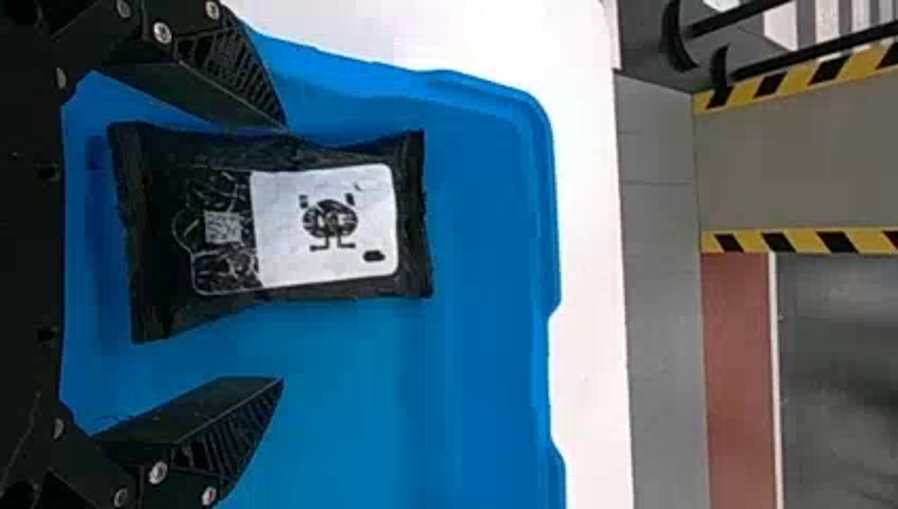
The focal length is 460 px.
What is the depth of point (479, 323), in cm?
27.8
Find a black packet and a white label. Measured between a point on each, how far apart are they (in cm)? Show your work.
Black packet: pixel (263, 221), depth ≈ 19.9 cm
White label: pixel (322, 208), depth ≈ 21.2 cm
Difference across the image ≈ 2.4 cm
Depth difference = 21.2 - 19.9 = 1.3 cm
Distance = √(difference across the image² + depth difference²) = √(2.4² + 1.3²) = 2.7 cm
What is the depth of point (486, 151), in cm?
26.5
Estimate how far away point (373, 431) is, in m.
0.278
